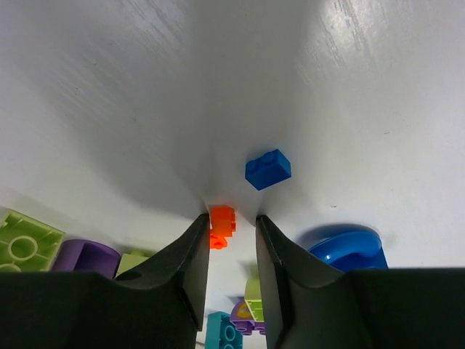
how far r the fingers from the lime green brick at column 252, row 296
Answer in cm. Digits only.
6.1
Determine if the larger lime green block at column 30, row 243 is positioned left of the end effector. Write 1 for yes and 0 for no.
1
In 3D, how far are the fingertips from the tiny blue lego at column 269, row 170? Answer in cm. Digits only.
4.9
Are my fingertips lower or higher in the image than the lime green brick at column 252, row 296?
higher
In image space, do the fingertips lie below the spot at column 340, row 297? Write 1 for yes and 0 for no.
0
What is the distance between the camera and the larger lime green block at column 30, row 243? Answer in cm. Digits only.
15.5
